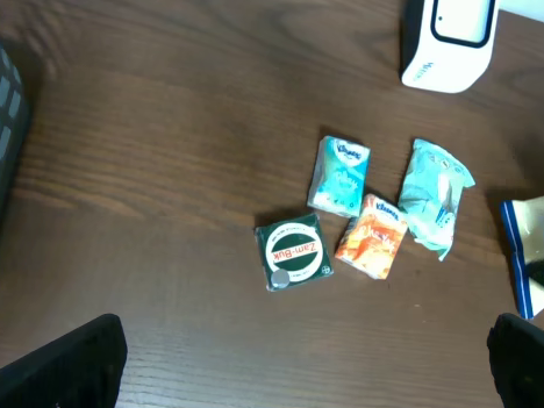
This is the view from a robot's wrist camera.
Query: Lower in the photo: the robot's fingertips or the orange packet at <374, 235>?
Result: the robot's fingertips
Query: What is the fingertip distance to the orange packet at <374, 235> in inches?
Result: 11.4
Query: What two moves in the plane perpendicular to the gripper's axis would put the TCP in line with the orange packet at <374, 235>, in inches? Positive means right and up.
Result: (2.7, -4.8)
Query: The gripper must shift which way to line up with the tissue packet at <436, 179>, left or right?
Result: right
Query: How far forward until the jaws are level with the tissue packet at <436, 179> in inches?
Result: 11.8
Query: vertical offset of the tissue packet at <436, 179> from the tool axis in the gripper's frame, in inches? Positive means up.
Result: -3.2
